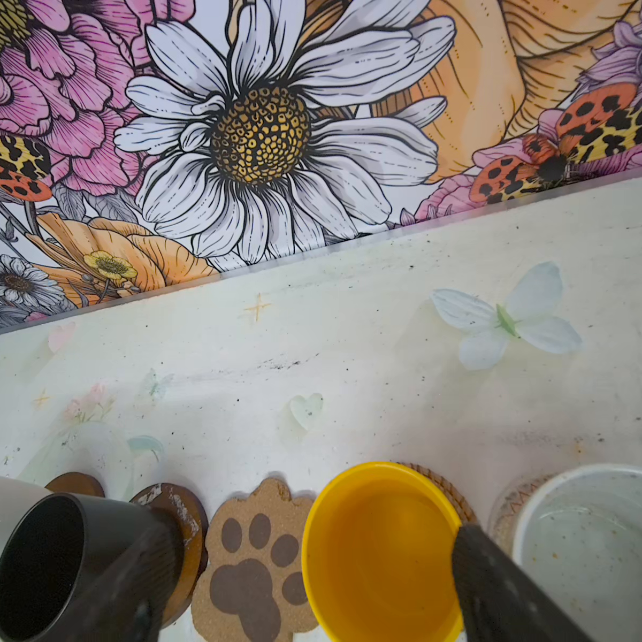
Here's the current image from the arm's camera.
Report the horizontal and vertical correction that brings the gripper in line with the tan paw coaster at (249,594). A rough figure will do.
Left: 5 centimeters, down: 20 centimeters
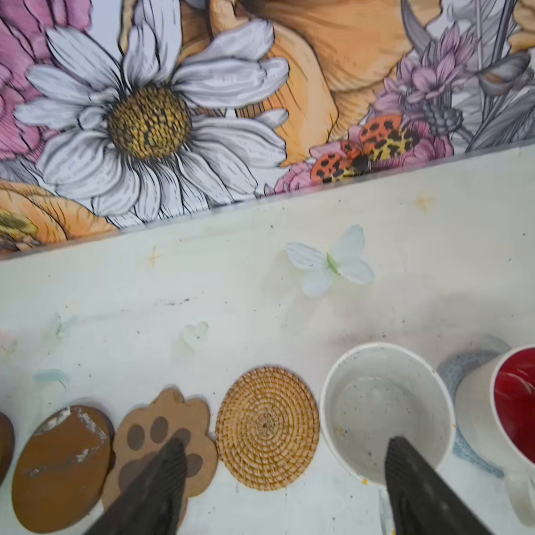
Report the horizontal and vertical correction that brings the gripper in line with the brown disc at (63,463). A rough figure will do.
Left: 23 centimeters, down: 21 centimeters
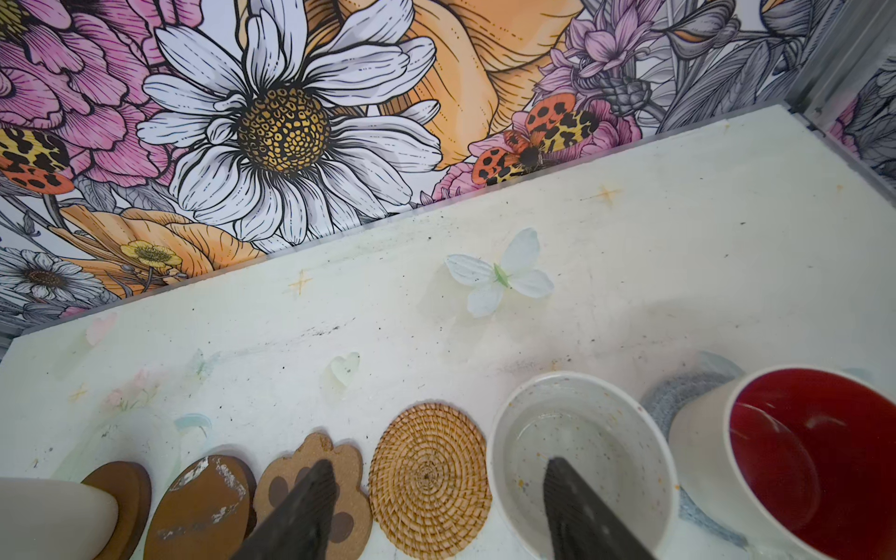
Report the horizontal and vertical correction that brings the gripper in line with the golden woven coaster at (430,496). A rough figure will do.
Left: 0 centimeters, down: 16 centimeters
